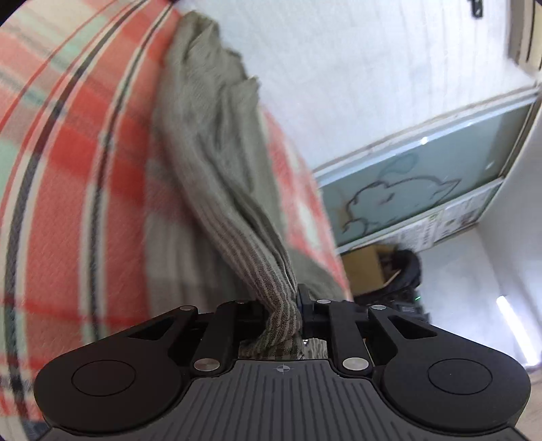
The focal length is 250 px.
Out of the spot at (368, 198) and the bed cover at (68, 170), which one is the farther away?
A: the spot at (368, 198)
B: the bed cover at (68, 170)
A: the spot at (368, 198)

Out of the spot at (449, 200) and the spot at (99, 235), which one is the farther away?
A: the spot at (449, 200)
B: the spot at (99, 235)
A: the spot at (449, 200)

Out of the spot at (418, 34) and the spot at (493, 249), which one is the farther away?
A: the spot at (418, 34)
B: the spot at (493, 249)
B: the spot at (493, 249)

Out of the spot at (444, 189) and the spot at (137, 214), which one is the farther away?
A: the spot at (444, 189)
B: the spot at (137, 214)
A: the spot at (444, 189)

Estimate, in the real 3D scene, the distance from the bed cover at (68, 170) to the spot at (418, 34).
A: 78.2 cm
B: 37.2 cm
A: 78.2 cm

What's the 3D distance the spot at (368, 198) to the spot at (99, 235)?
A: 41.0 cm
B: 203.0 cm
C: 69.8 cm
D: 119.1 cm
D: 119.1 cm

